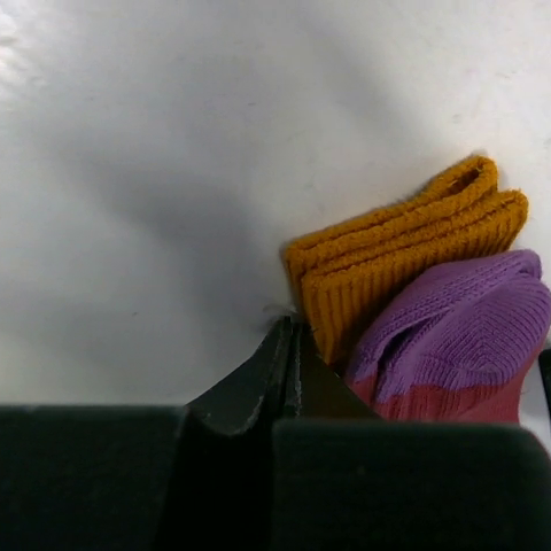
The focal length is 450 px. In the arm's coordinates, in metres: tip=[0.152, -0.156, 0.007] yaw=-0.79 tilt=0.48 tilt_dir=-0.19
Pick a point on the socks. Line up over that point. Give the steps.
Socks: pixel (451, 310)
Spot straight below the gripper: (291, 327)
Gap right in the picture ≈ 0.038 m
Gap up in the picture ≈ 0.019 m
Picture right, in the arm's axes = (cos(yaw), sin(yaw)) = (cos(-0.79), sin(-0.79)) = (0.704, -0.710)
Picture up, in the arm's axes = (-sin(yaw), cos(yaw)) = (0.710, 0.704)
Move = gap right × picture right + gap up × picture up = 0.038 × (0.704, -0.710) + 0.019 × (0.710, 0.704) = (0.040, -0.014) m
Target = tip + move = (0.152, -0.156) + (0.040, -0.014) = (0.192, -0.170) m
Distance to move = √(0.040² + (-0.014)²) = 0.042 m
Lined up before the move (within 0.02 m)? 0.042 ≥ 0.02, so no
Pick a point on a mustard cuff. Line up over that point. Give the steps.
Mustard cuff: pixel (405, 247)
Spot straight below the gripper: (291, 327)
Gap right in the picture ≈ 0.032 m
Gap up in the picture ≈ 0.030 m
Picture right, in the arm's axes = (cos(yaw), sin(yaw)) = (cos(-0.79), sin(-0.79)) = (0.704, -0.710)
Picture up, in the arm's axes = (-sin(yaw), cos(yaw)) = (0.710, 0.704)
Move = gap right × picture right + gap up × picture up = 0.032 × (0.704, -0.710) + 0.030 × (0.710, 0.704) = (0.044, -0.002) m
Target = tip + move = (0.152, -0.156) + (0.044, -0.002) = (0.196, -0.158) m
Distance to move = √(0.044² + (-0.002)²) = 0.044 m
Lined up before the move (within 0.02 m)? 0.044 ≥ 0.02, so no
